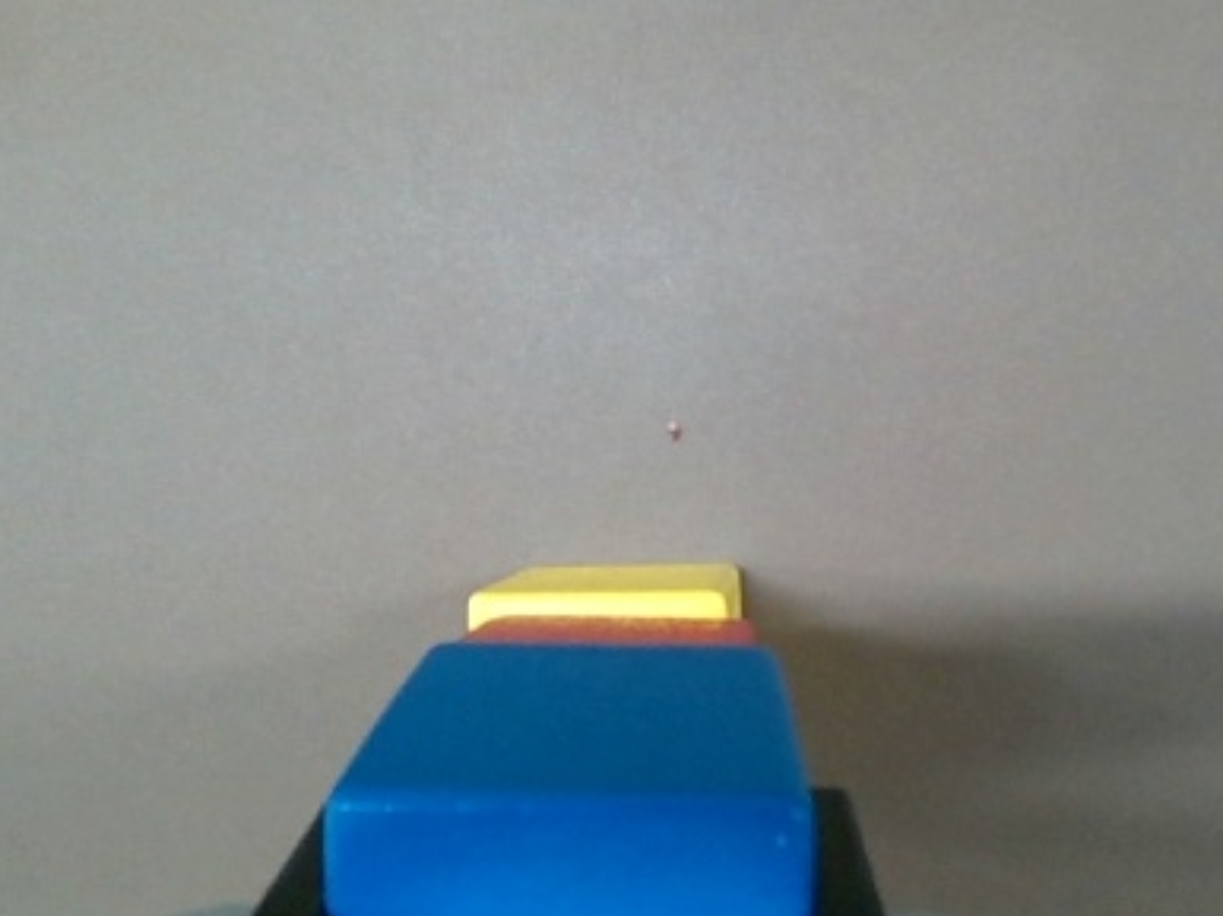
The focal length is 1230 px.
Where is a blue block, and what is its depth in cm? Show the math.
Position in the image: (568, 825)
Edges: (327, 904), (809, 904)
Apparent size = 809 - 327 = 482 px
Actual size: about 4.7 cm
Distance = focal length * actual size / apparent size = 1230 * 4.7 / 482 = 12.0 cm
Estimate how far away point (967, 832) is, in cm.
27.2
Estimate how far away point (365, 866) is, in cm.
11.9
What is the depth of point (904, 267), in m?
0.28
